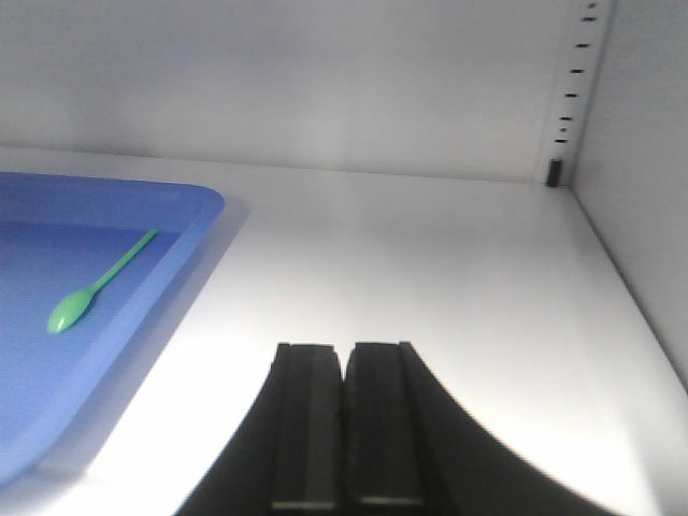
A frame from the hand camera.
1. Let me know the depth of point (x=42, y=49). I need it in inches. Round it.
Point (x=42, y=49) sits about 20 in away.
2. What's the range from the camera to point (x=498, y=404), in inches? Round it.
10 in, roughly.
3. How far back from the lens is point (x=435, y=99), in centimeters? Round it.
It's about 49 cm away.
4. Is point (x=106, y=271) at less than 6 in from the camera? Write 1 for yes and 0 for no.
0
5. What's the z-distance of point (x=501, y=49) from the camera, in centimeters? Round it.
About 46 cm.
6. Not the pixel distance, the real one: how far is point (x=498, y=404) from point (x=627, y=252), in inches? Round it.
Roughly 6 in in a straight line.
